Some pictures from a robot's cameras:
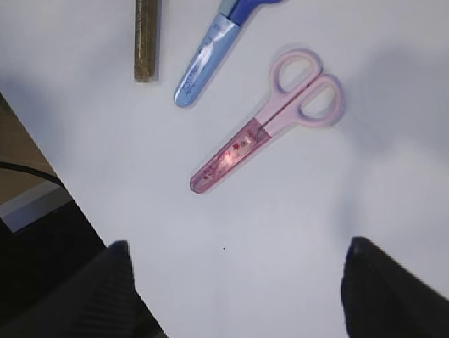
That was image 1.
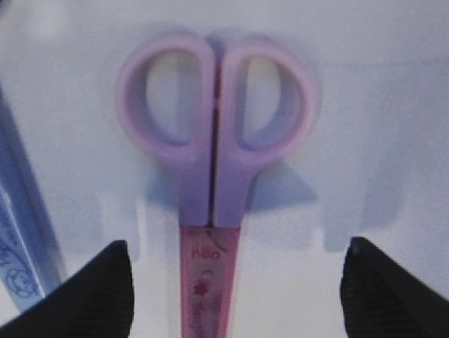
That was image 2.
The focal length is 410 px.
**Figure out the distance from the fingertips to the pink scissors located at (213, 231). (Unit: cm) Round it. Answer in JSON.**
{"value_cm": 1}

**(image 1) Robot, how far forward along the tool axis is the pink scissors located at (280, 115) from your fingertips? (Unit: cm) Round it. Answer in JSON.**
{"value_cm": 16}

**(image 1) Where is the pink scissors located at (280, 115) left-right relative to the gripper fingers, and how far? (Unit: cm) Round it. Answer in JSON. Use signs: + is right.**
{"right_cm": 3}

